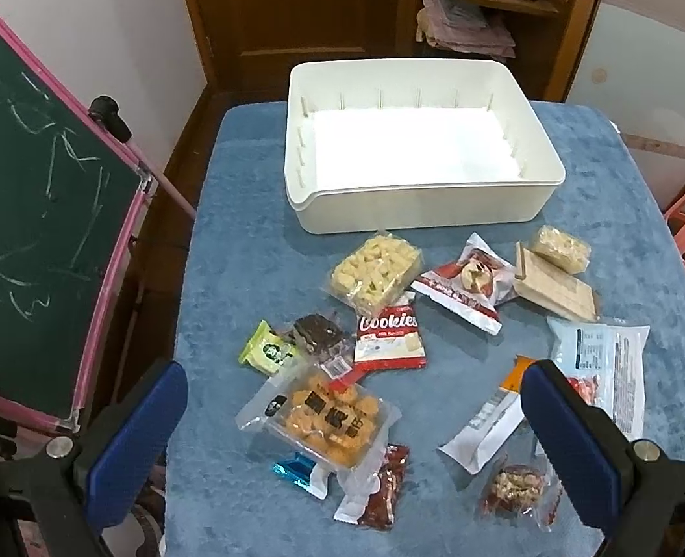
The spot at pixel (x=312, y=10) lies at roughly 51 in from the camera.
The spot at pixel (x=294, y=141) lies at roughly 18 in from the camera.
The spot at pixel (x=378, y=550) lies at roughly 12 in from the camera.
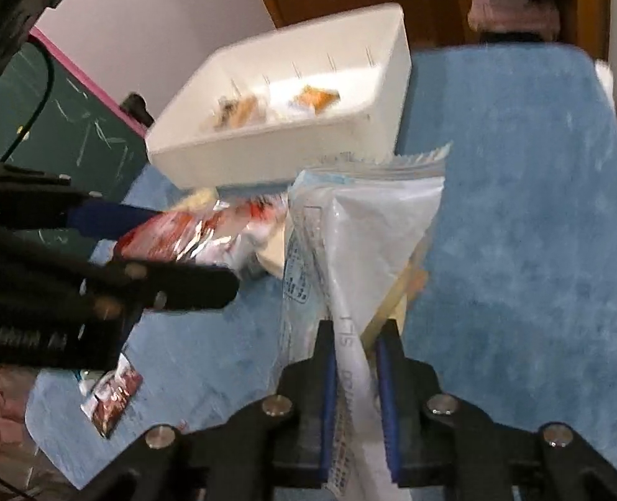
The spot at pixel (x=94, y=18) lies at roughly 34 in from the camera.
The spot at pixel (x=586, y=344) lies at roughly 8 in from the camera.
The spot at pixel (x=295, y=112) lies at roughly 18 in from the camera.
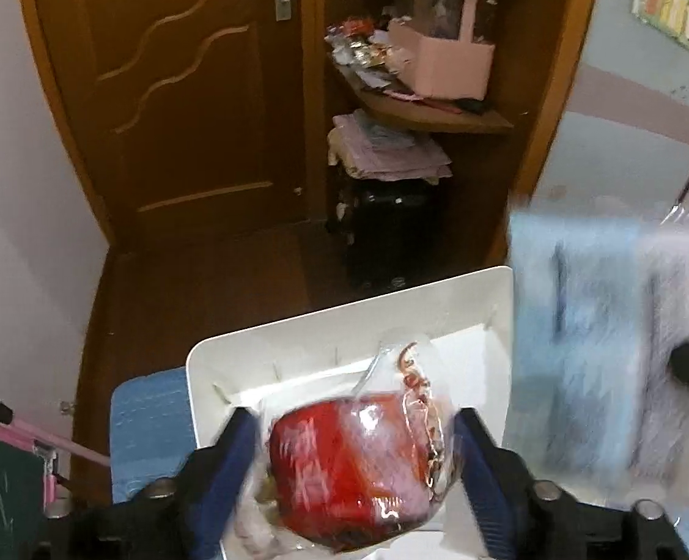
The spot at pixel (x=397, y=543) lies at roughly 10 in from the camera.
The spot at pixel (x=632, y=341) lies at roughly 5 in from the camera.
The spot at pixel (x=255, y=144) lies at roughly 48 in from the camera.
